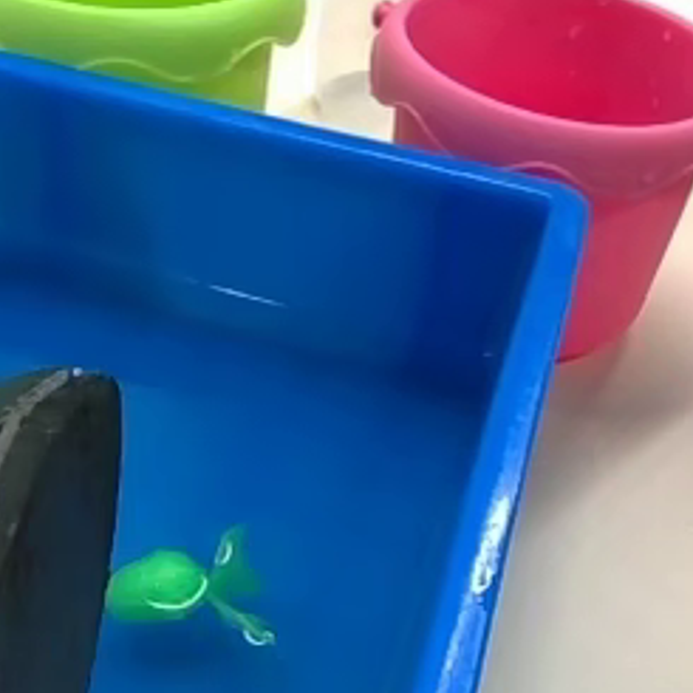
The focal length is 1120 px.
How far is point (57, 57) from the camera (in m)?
0.298
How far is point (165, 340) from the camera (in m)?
0.314
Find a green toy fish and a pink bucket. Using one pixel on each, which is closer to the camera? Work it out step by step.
Green toy fish: pixel (162, 586), depth ≈ 22.8 cm
Pink bucket: pixel (567, 80), depth ≈ 35.0 cm
Depths: 22.8 < 35.0
Answer: green toy fish
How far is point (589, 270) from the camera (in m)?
0.311
